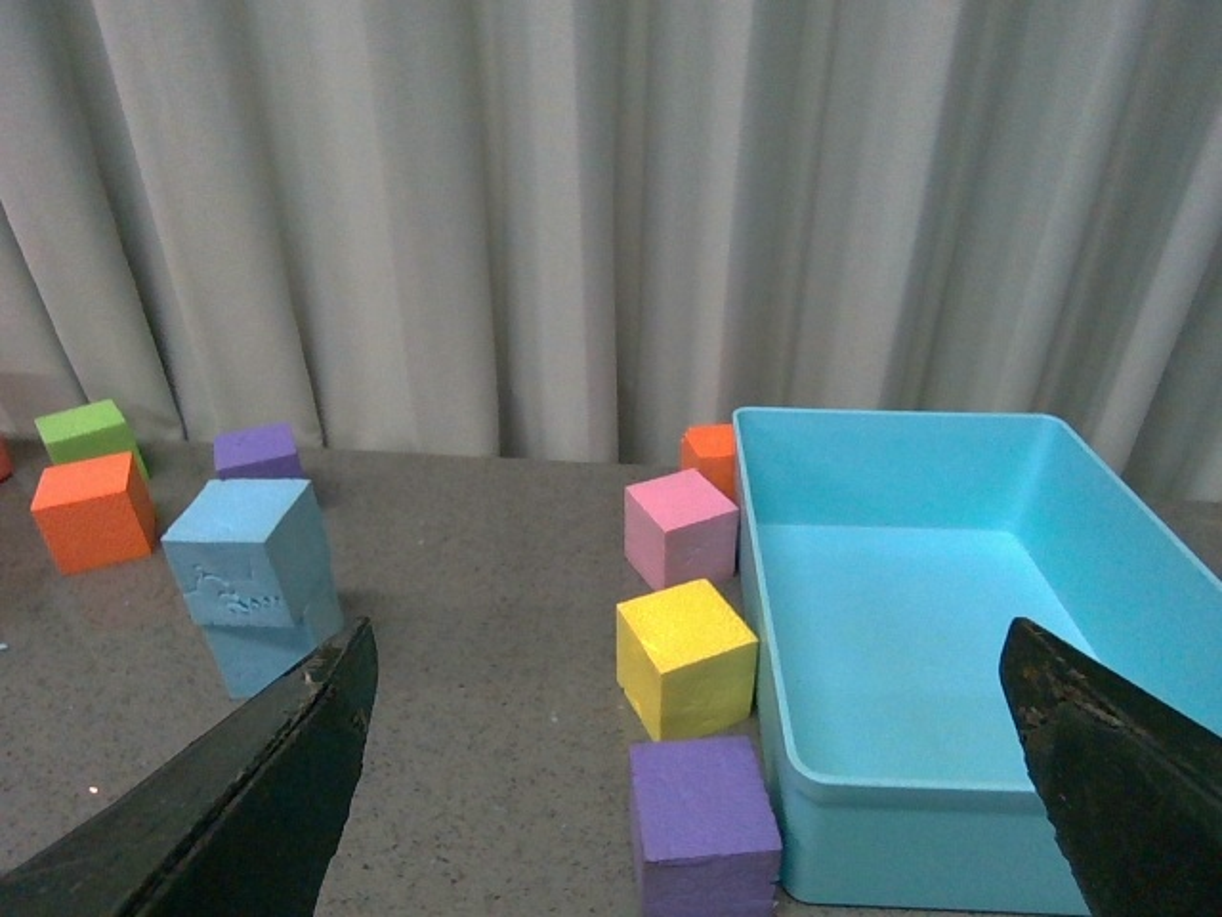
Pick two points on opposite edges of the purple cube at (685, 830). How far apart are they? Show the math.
Real size ≈ 6.1 cm
Endpoints: (632, 834), (775, 824)
Size in pixels = sqrt((775 - 632)^2 + (834 - 824)^2) = 143 px
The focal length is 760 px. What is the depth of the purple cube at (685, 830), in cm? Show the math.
Depth = focal length * real size / size in pixels = 760 * 6.1 / 143 = 32.4 cm
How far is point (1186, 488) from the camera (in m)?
0.686
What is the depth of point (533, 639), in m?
0.500
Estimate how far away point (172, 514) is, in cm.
62.8
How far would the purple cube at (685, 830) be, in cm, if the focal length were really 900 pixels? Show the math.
Depth = focal length * real size / size in pixels = 900 * 6.1 / 143 = 38.4 cm
